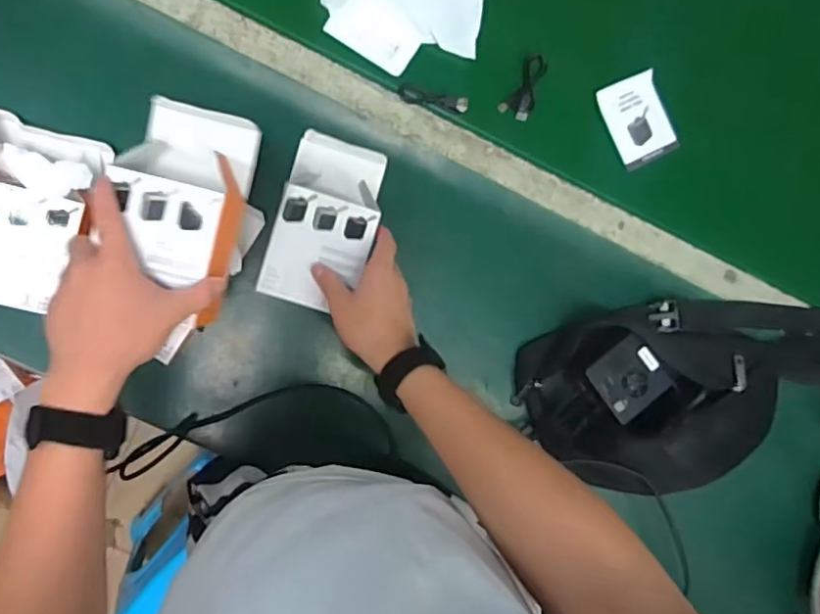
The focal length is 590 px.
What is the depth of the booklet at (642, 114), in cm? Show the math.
Opposite edges: (622, 80), (654, 160)
Physical size ≈ 10.0 cm
Apparent size = √((654 − 622)² + (160 − 80)²) = 86 px
Depth = focal length × physical size / apparent size = 590 × 10.0 / 86 = 68.6 cm
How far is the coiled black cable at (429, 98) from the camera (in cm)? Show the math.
Opposite edges: (398, 93), (468, 108)
Physical size ≈ 8.0 cm
Apparent size = √((468 − 398)² + (108 − 93)²) = 72 px
Depth = focal length × physical size / apparent size = 590 × 8.0 / 72 = 65.6 cm
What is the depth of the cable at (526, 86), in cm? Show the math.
Opposite edges: (544, 57), (511, 115)
Physical size ≈ 7.5 cm
Apparent size = √((544 − 511)² + (115 − 57)²) = 67 px
Depth = focal length × physical size / apparent size = 590 × 7.5 / 67 = 66.0 cm
